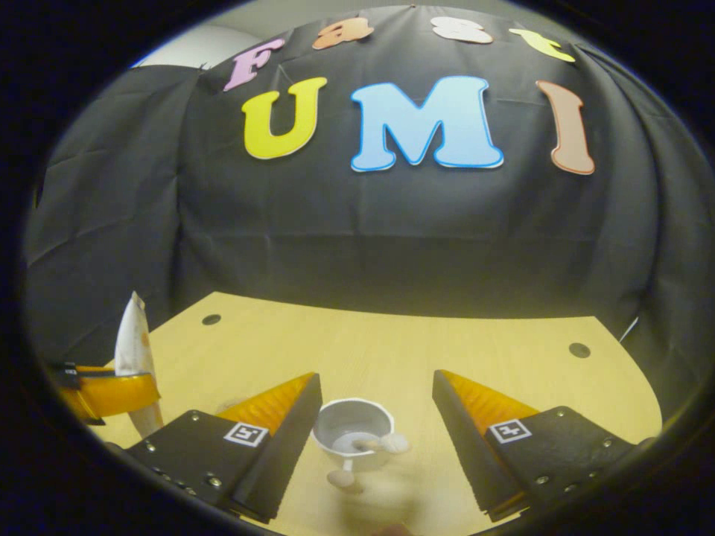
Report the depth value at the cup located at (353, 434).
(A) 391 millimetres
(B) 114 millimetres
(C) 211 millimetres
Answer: C
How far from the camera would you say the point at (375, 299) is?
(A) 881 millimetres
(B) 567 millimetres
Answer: B
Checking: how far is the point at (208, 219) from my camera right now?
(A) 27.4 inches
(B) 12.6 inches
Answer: A
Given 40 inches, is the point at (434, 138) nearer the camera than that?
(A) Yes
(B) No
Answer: A
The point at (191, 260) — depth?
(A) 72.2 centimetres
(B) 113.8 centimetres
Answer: A
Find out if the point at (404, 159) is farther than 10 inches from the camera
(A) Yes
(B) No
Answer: A
